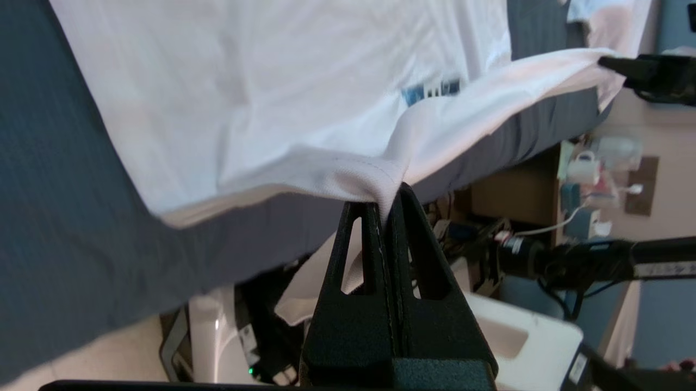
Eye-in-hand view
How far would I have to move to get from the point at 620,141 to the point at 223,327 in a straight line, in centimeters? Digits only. 145.7
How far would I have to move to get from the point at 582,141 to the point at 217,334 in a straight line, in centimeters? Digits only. 137.6
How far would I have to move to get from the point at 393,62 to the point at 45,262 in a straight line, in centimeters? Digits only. 36.5
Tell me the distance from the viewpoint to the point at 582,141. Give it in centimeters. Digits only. 130.9
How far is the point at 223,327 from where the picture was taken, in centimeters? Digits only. 68.6
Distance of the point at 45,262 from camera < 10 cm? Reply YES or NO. NO
